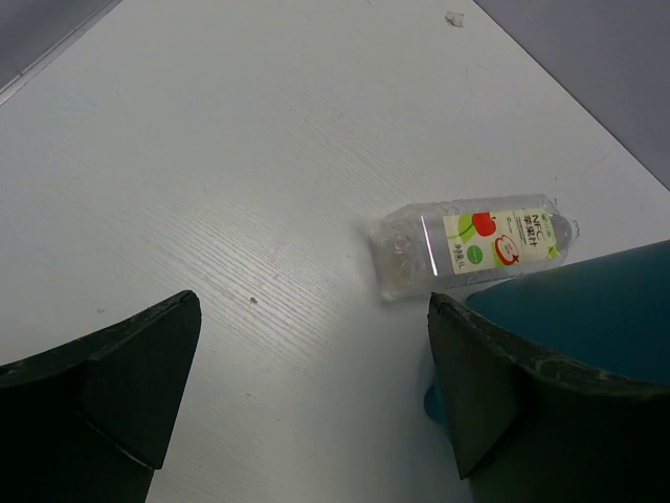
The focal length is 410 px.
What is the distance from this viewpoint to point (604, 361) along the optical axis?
24.2 cm

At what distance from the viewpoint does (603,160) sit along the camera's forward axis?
57.0 cm

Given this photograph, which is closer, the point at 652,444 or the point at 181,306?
the point at 652,444

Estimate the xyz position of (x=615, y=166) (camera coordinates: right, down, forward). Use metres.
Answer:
(0.409, -0.127, 0.578)

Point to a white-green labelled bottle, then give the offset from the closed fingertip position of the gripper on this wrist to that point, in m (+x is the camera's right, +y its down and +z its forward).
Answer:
(472, 242), offset (0.131, -0.028, 0.206)

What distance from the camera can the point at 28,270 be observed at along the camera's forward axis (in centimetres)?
30.3

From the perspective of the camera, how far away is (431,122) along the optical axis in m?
0.469

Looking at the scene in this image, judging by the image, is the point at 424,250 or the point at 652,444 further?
the point at 424,250

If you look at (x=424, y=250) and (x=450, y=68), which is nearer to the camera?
(x=424, y=250)

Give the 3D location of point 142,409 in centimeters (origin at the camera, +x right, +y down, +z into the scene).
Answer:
(-4.7, 3.9, 10.4)

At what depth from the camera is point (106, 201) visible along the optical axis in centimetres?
33.1

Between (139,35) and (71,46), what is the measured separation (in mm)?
57

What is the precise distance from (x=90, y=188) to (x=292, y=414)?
0.251 m

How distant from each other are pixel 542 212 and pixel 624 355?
19.8 centimetres

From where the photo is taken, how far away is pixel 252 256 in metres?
0.366

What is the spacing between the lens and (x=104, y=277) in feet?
1.051

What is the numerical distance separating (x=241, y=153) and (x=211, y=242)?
0.089 metres

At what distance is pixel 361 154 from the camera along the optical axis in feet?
1.400
